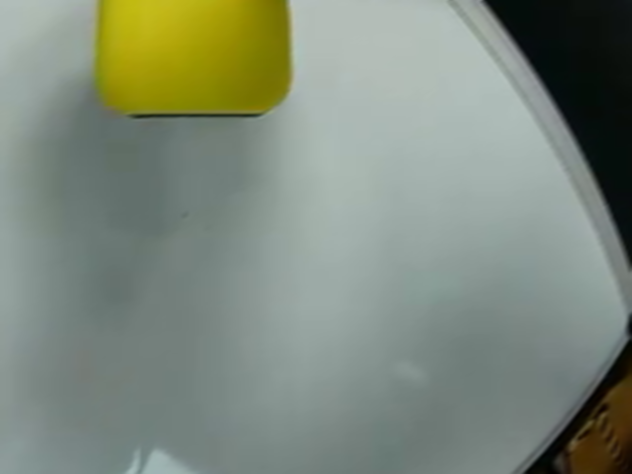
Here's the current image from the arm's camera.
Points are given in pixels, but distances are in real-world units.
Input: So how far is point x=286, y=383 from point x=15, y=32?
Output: They're about 199 mm apart.
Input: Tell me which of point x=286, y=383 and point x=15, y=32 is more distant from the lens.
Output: Point x=286, y=383 is more distant.
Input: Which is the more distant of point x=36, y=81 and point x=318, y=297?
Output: Point x=318, y=297 is more distant.
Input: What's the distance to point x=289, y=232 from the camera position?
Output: I'd estimate 183 mm.
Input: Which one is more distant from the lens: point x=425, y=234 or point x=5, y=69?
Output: Point x=425, y=234 is further.
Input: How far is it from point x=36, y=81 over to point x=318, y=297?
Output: I get 152 mm.
